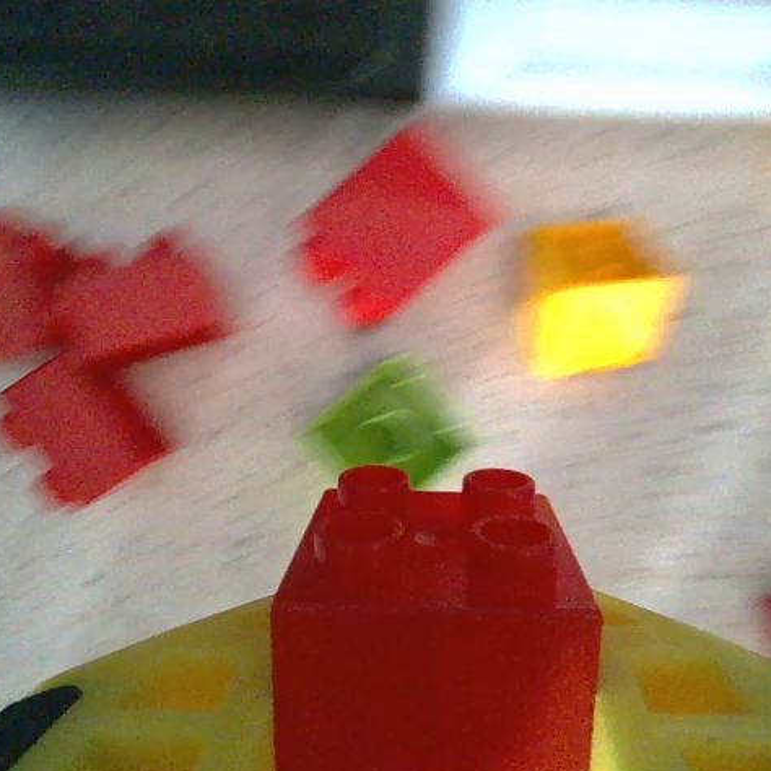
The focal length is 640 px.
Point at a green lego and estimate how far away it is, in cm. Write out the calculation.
Pixel: (386, 420)
Edge pixels: (352, 390), (428, 481)
Span in pixels = √((428 − 352)² + (481 − 390)²) = 119 px
True span ≈ 3.0 cm
Depth = focal length × true span ÷ span in pixels = 640 × 3.0 ÷ 119 = 16.1 cm
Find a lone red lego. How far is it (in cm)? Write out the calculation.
Pixel: (391, 220)
Edge pixels: (327, 284), (450, 175)
Span in pixels = √((450 − 327)² + (284 − 175)²) = 164 px
True span ≈ 4.0 cm
Depth = focal length × true span ÷ span in pixels = 640 × 4.0 ÷ 164 = 15.6 cm
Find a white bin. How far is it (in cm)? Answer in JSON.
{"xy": [651, 49], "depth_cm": 15.3}
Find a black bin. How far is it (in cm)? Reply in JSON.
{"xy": [163, 41], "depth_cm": 13.9}
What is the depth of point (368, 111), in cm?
18.1
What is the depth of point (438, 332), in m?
0.185
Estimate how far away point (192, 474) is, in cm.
17.5
